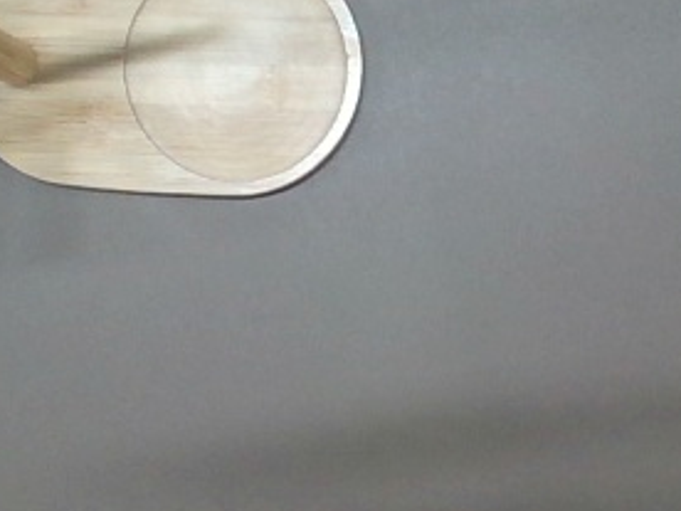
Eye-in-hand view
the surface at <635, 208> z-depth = 52.2 cm.
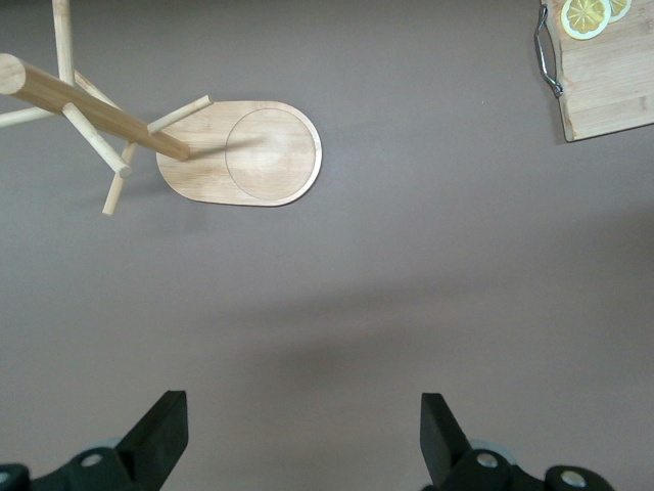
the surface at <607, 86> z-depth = 50.1 cm.
